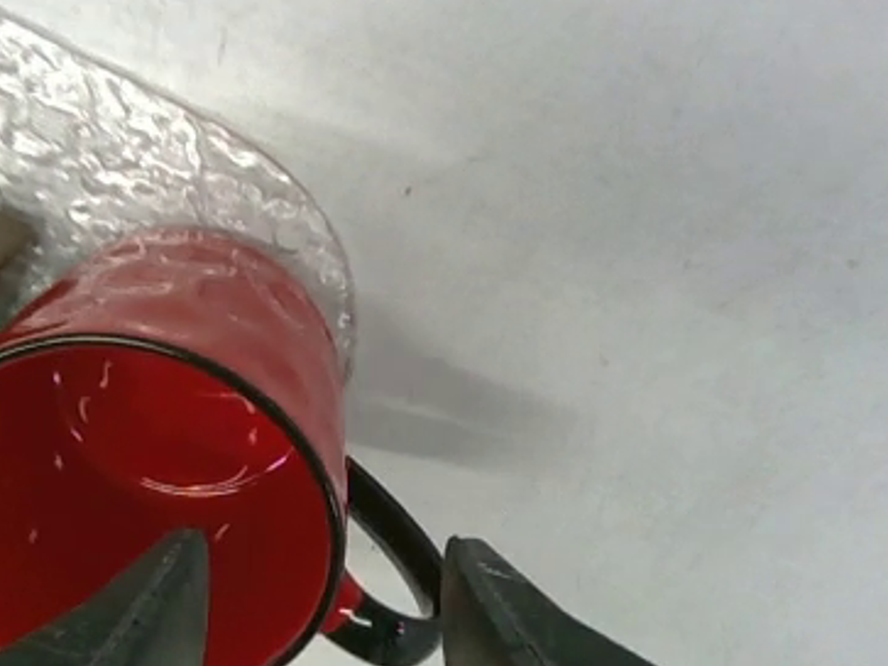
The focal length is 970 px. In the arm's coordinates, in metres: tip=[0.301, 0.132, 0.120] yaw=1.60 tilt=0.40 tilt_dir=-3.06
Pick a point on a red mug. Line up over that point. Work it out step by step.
Red mug: pixel (162, 392)
Where the gripper would land: (328, 432)
Gap right in the image ≈ -0.047 m
Gap up in the image ≈ -0.027 m (measured in the arm's xy plane; from this camera angle, the point appears above the landing spot)
Image right, in the arm's axes = (cos(yaw), sin(yaw)) = (cos(1.60), sin(1.60)) = (-0.029, 1.000)
Image up, in the arm's axes = (-sin(yaw), cos(yaw)) = (-1.000, -0.029)
Move = gap right * image right + gap up * image up = -0.047 * (-0.029, 1.000) + (-0.027) * (-1.000, -0.029) = (0.028, -0.046) m
New position = tip + move = (0.301, 0.132) + (0.028, -0.046) = (0.329, 0.086) m
Length of the move = sqrt(0.028^2 + (-0.046)^2) = 0.054 m
Already lined up (within 0.02 m)? 0.054 >= 0.02, so no
